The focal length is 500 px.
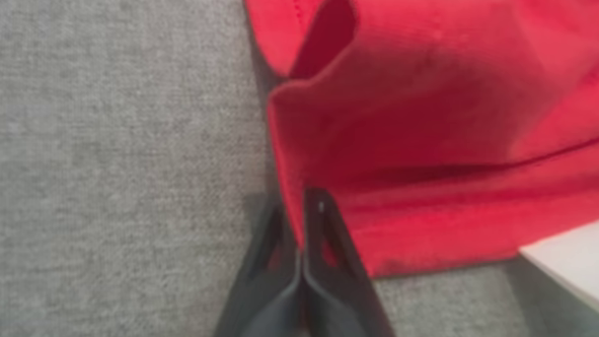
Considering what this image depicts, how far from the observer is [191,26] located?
0.119 m

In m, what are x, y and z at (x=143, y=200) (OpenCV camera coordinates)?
(-0.030, 0.006, 0.096)

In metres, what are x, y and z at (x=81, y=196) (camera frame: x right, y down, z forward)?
(-0.040, 0.005, 0.093)

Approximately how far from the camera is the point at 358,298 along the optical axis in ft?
0.242

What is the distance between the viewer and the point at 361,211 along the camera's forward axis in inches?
4.32

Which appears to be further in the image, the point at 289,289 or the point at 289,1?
the point at 289,1

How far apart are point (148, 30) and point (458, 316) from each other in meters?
0.093

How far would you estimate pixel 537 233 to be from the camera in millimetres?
116

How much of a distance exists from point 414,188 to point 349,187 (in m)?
0.016

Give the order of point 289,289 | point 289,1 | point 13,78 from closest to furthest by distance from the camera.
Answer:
point 289,289, point 13,78, point 289,1

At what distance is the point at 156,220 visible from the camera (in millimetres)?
95

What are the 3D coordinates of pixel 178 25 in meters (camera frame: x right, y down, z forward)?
(-0.028, -0.034, 0.118)

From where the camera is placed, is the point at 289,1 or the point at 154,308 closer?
the point at 154,308

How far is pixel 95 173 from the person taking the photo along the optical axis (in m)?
0.096

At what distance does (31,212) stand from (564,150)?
126 millimetres

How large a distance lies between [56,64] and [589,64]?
136 mm

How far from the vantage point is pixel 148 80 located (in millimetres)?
108

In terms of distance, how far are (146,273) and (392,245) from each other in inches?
1.97

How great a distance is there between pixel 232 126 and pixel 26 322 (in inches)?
2.09

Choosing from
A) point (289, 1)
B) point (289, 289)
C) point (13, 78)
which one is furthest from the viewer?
point (289, 1)

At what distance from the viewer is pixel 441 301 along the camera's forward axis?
0.103m

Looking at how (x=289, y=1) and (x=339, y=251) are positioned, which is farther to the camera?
(x=289, y=1)

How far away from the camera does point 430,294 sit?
0.338ft
